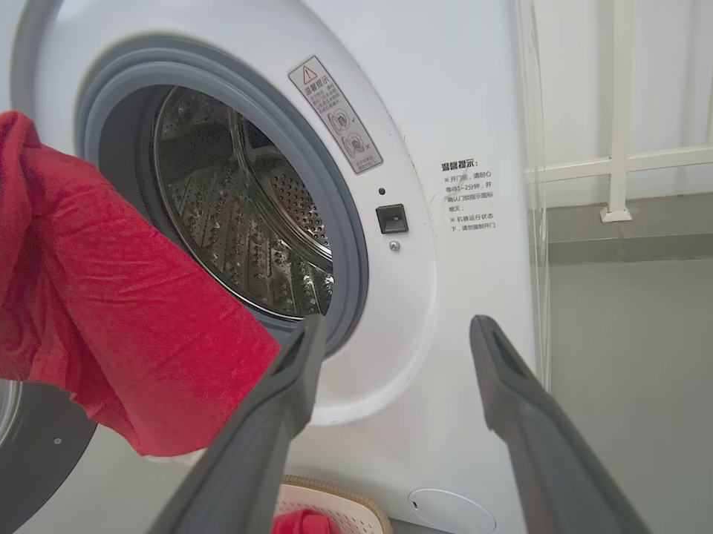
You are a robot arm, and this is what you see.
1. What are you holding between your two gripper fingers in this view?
Nothing between the fingers
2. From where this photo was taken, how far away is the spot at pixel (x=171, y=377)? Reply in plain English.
It's 228 mm away.
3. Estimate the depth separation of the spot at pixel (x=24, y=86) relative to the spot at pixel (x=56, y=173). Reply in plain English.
by 138 mm
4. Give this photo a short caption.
Red fabric by an open washing machine
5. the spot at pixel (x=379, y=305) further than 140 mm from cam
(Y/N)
Y
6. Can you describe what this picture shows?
Two open grey gripper fingers are in front of a white front-loading washing machine with its door open, with red fabric on the left and a basket holding something red below.
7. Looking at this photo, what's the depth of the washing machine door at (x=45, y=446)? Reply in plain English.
Maybe 414 mm.
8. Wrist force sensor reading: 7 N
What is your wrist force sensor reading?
My wrist force sensor reads 7 N.
